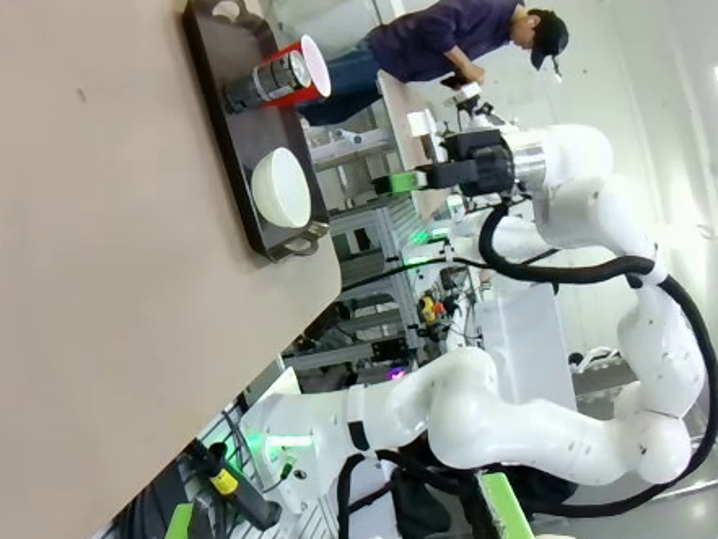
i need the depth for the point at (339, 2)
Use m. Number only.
2.75
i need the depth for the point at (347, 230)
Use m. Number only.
2.36
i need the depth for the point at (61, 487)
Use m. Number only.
0.44
